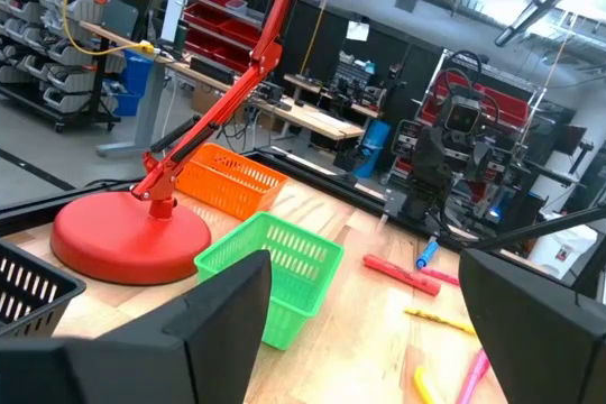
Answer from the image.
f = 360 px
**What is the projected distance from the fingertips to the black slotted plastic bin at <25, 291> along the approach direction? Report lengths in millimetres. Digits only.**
116

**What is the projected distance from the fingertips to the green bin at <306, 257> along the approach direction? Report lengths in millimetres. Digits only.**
296

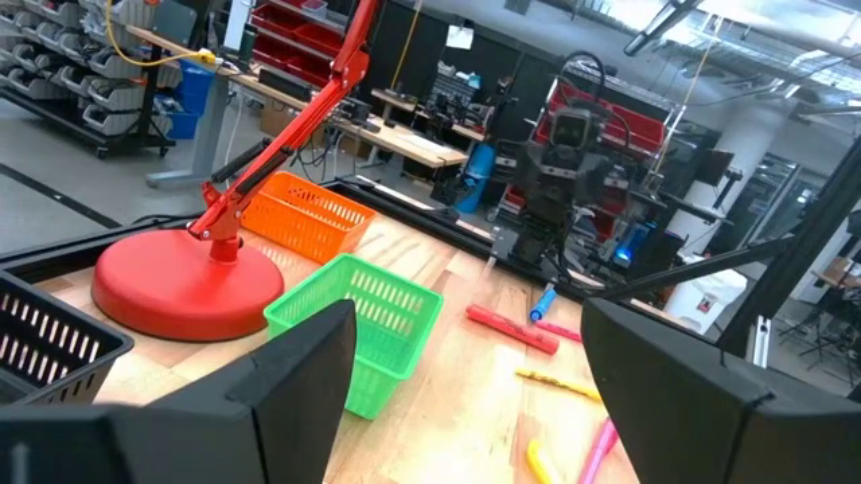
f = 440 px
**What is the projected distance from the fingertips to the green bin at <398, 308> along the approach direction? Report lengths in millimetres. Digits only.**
296

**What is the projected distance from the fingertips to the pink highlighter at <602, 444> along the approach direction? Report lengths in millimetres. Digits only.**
221

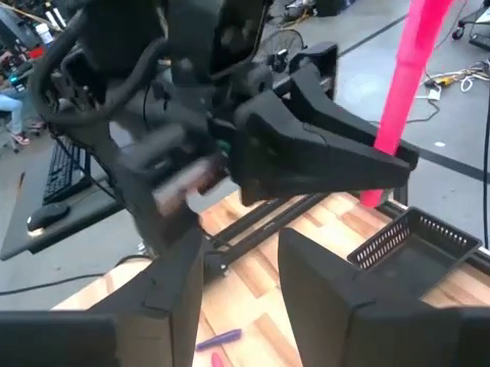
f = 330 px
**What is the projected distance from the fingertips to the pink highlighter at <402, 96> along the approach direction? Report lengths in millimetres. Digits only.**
46

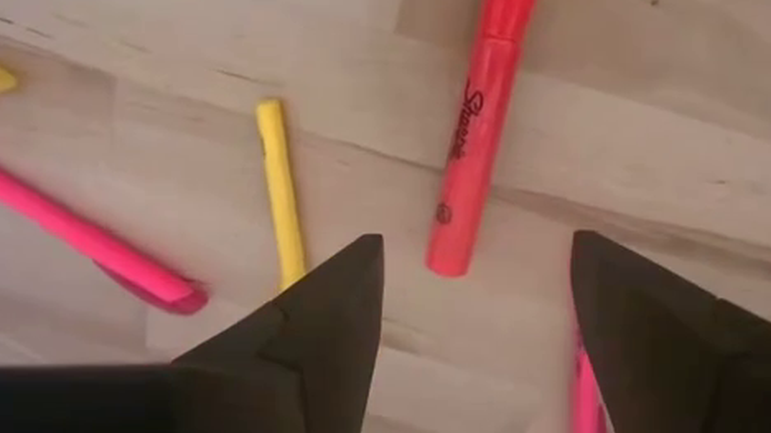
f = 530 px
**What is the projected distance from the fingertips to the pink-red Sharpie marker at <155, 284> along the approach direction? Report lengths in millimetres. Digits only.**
105

